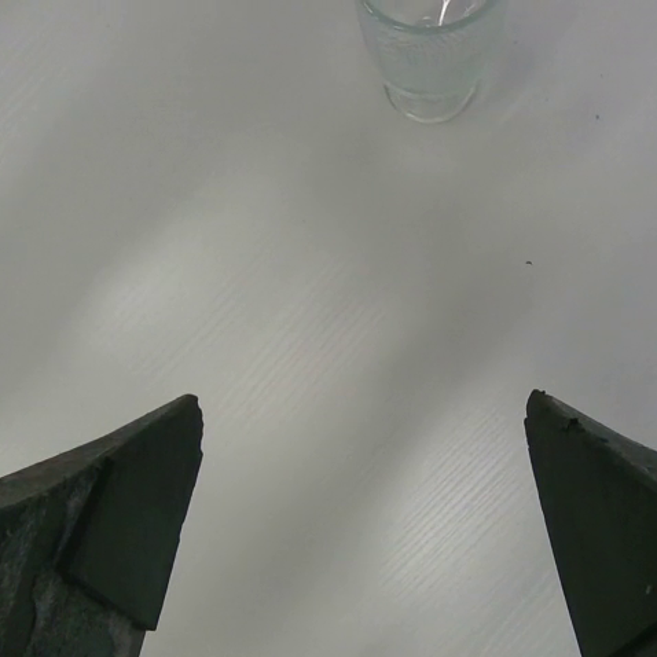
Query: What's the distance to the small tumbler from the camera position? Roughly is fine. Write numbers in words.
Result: Twenty-two centimetres
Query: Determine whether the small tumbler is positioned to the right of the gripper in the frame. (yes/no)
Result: Yes
